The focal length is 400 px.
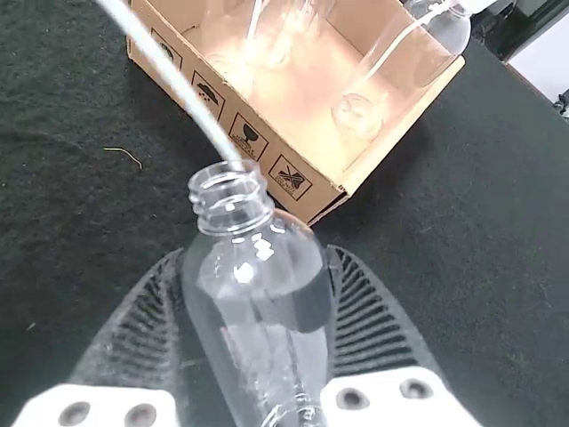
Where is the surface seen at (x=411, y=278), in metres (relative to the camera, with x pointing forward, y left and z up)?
(0.250, -0.081, -0.043)

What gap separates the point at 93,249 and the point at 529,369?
26.6cm

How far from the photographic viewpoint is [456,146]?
1.016 feet

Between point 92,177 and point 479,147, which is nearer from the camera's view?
point 92,177

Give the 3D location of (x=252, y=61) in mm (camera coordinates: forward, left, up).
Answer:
(270, 18, 98)

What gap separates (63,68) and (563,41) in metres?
1.44

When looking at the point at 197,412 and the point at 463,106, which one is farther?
the point at 463,106

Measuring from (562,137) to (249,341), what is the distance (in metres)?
0.37

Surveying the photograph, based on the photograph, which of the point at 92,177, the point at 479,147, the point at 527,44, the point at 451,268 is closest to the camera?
the point at 92,177

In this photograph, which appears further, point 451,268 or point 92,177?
point 451,268

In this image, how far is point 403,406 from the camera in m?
0.08

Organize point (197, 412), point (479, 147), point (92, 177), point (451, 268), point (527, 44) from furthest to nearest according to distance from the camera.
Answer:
point (527, 44), point (479, 147), point (451, 268), point (92, 177), point (197, 412)

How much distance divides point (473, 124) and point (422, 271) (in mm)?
144

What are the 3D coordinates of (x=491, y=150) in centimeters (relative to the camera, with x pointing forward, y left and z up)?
(32.1, -16.7, 4.6)

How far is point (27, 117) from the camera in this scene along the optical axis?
0.21 meters

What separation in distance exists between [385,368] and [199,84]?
0.17 m

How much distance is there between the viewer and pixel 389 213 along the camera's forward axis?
0.27m

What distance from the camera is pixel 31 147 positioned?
20.7cm

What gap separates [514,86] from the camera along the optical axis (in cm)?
36.6

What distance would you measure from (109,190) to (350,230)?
14.0 centimetres

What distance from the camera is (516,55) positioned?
1318 mm

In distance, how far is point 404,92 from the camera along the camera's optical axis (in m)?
0.29

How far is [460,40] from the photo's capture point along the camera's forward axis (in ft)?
0.68
